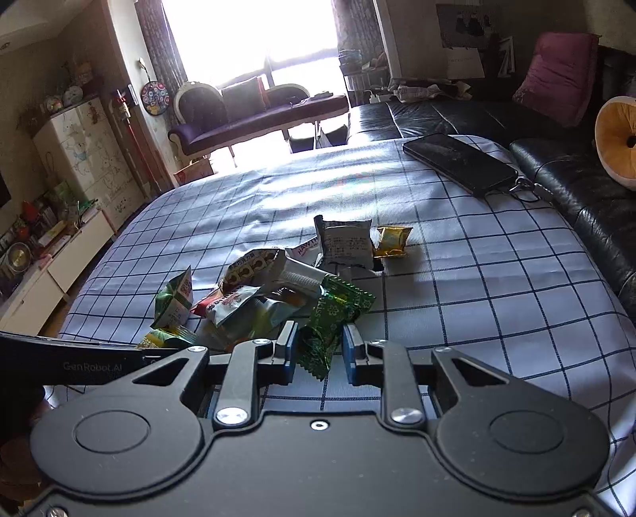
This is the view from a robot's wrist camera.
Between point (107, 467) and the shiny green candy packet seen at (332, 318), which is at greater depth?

shiny green candy packet seen at (332, 318)

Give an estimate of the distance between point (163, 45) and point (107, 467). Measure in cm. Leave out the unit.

335.4

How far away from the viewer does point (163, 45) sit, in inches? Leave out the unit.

81.2

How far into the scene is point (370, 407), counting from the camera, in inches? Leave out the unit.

6.5

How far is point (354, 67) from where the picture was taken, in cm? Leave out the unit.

204.6

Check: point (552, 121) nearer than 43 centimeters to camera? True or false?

false

